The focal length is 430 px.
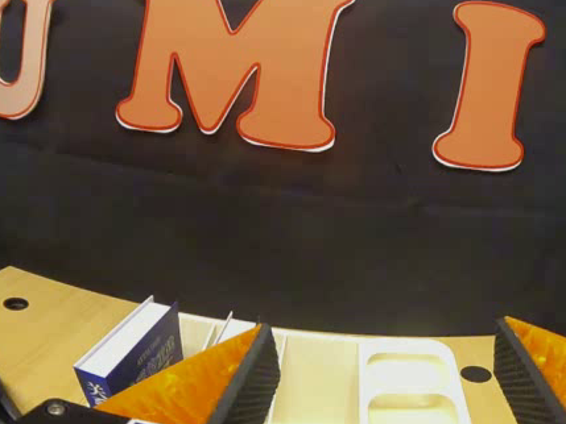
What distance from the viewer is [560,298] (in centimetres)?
64.0

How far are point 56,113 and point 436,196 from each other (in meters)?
0.672

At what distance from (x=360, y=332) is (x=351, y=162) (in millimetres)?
351

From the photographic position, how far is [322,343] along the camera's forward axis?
425mm

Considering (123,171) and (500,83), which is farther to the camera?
(123,171)

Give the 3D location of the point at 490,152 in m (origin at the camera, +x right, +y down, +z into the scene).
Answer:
(0.314, -0.099, 0.577)

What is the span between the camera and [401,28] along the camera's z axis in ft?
1.759

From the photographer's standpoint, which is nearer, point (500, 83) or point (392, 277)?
point (500, 83)

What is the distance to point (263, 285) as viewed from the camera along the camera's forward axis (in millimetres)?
720

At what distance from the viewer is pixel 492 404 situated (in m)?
0.511

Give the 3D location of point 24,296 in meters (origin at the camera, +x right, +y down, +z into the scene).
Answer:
(-0.557, 0.221, 0.758)

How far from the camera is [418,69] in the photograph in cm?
55.3

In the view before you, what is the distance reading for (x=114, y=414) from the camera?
92 mm

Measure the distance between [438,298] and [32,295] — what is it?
809mm

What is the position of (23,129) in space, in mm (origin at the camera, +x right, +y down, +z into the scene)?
(-510, -152, 685)

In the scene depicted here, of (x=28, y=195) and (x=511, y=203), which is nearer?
(x=511, y=203)

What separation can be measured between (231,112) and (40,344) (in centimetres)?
55.7

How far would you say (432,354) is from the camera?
1.260ft

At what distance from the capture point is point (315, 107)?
59.0 cm

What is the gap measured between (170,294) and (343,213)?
374 mm

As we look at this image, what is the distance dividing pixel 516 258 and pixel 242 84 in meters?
0.551
